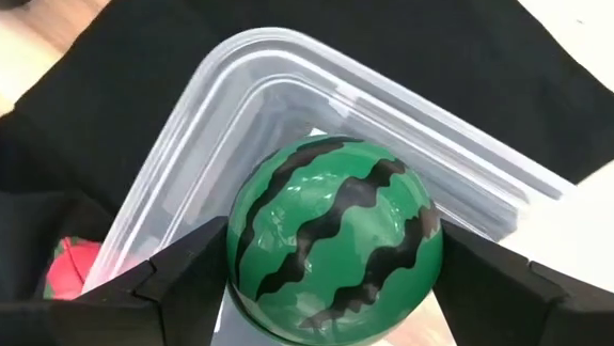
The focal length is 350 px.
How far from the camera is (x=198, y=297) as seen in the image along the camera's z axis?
2.97 inches

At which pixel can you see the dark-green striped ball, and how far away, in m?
[333,256], 0.078 m

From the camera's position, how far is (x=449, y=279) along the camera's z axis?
9.1 cm

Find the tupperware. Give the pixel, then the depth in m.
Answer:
(192, 94), 0.103 m

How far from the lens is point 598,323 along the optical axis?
5.2 cm

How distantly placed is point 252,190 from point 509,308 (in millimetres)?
62

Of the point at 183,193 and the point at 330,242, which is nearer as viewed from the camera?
the point at 330,242

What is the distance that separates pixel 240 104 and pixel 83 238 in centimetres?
13.3

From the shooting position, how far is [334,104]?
121 millimetres

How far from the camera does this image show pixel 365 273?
0.257 feet

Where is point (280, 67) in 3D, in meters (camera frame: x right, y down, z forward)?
(-0.009, -0.034, 0.110)

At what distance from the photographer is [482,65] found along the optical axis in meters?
0.171

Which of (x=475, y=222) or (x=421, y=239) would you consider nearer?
(x=421, y=239)

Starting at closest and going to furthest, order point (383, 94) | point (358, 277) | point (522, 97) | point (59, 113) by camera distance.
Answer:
point (358, 277) → point (383, 94) → point (522, 97) → point (59, 113)

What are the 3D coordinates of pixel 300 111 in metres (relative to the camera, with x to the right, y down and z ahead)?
(-0.002, -0.023, 0.127)

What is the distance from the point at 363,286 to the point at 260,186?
34 millimetres

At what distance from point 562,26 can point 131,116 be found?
22.8 cm

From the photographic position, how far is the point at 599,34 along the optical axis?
6.72 inches

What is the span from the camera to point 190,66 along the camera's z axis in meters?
0.185
